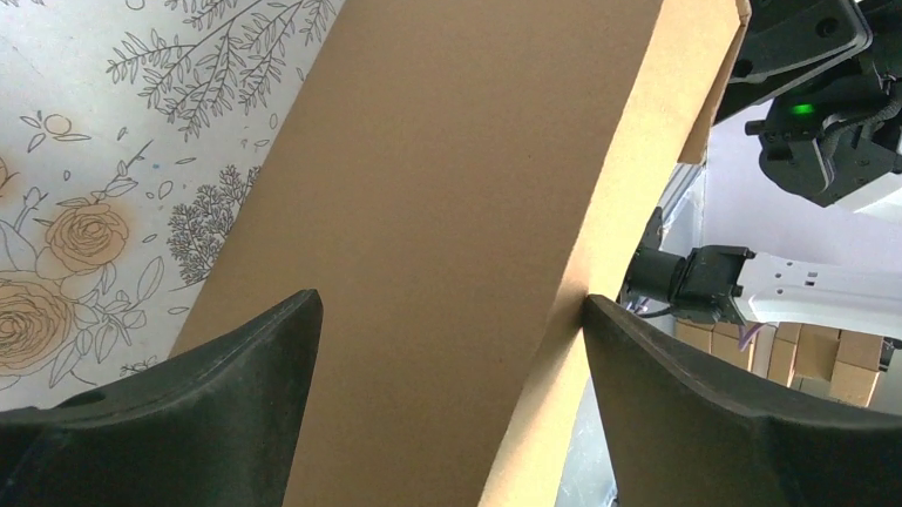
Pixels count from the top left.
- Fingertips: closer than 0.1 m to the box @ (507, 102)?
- yes
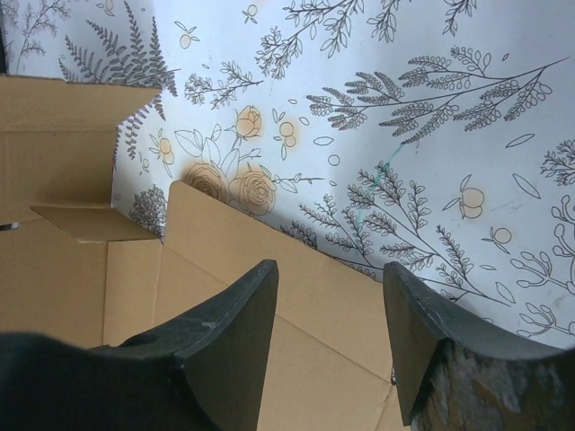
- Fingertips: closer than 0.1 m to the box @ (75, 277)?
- no
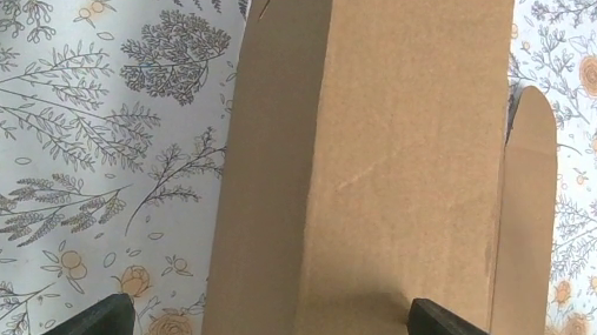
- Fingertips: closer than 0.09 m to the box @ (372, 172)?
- yes
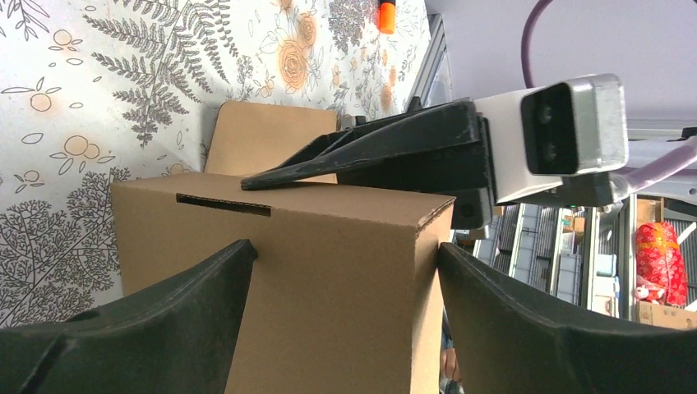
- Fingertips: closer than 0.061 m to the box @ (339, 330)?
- yes
